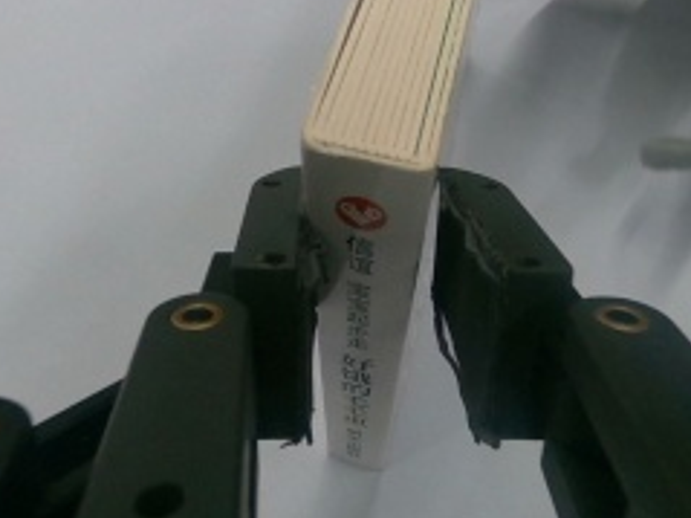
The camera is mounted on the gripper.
the book seen at x=403, y=59 z distance from camera = 8.6 centimeters.
estimated depth of pixel x=267, y=380 = 8.5 centimeters.
depth reading for pixel x=435, y=348 = 19.8 centimeters.
more remote of pixel x=357, y=473 and pixel x=41, y=88 = Pixel x=41, y=88.
more distant of pixel x=623, y=169 / pixel x=660, y=334 = Pixel x=623, y=169.
lens-to-pixel x=516, y=331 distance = 8.2 centimeters.
measured distance the book seen at x=403, y=59 to pixel x=623, y=169 = 18.3 centimeters.
